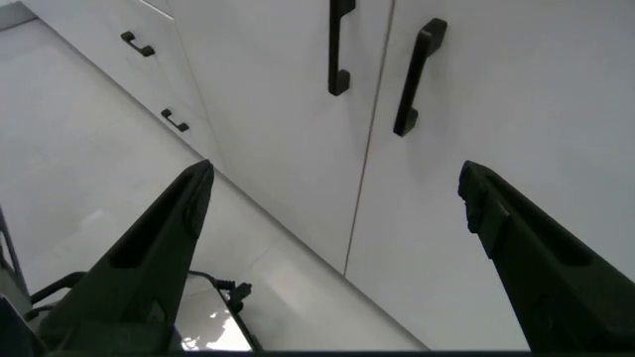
**Figure out whether the surface at x=530, y=140 or the surface at x=372, y=205 is nearer the camera. Tell me briefly.**
Pretty sure it's the surface at x=530, y=140.

**Tell me how far into the scene the surface at x=588, y=19 sits, measured from the camera. Give it in inches. Tell me briefly.**
It's about 6.4 inches away.

**what is distance between the surface at x=588, y=19 and the surface at x=343, y=306
Give it in inches. Tell me briefly.**
My estimate is 27.8 inches.

**Is the camera more than 10 inches away from the surface at x=229, y=151? Reply YES or NO.**
YES

**Which of these is closer to the viewer: the surface at x=465, y=55 or the surface at x=50, y=92? Tell me briefly.**
The nearer one is the surface at x=465, y=55.

**Tell me how far it is between the surface at x=372, y=205 and the surface at x=229, y=151. Give it in inches. Tell me briefly.**
Close to 15.8 inches.

**How far from the surface at x=530, y=140 is the surface at x=465, y=55, in inches? Tell me briefly.**
I'd say 2.9 inches.

**How much distance separates the camera from the surface at x=343, y=306, in inches? Tell me briefly.**
Looks like 29.8 inches.

